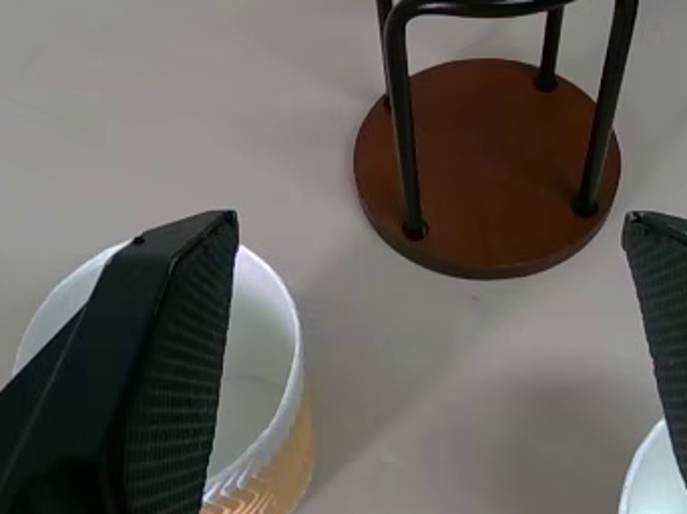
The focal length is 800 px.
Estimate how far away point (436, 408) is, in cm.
27.0
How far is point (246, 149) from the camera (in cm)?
34.2
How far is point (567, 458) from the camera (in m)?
0.26
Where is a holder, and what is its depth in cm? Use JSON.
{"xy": [507, 127], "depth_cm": 32.3}
